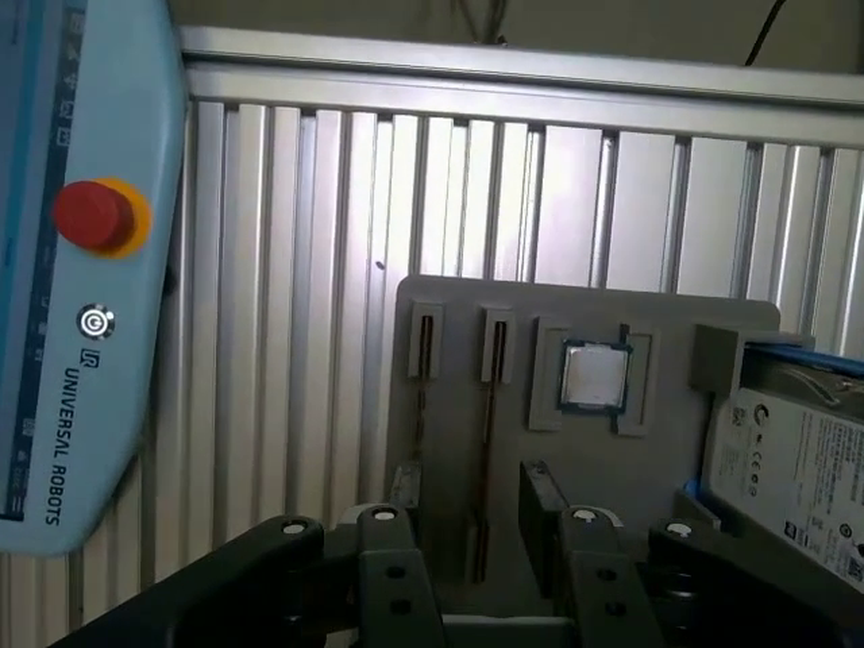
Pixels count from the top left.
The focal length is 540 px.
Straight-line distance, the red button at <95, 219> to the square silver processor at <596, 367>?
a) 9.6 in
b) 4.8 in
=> a) 9.6 in
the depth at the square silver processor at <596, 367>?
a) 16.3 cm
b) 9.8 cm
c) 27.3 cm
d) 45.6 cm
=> c) 27.3 cm
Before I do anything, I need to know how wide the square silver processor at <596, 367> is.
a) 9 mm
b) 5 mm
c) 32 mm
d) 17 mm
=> c) 32 mm
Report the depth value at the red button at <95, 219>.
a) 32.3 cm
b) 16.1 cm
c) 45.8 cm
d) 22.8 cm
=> d) 22.8 cm
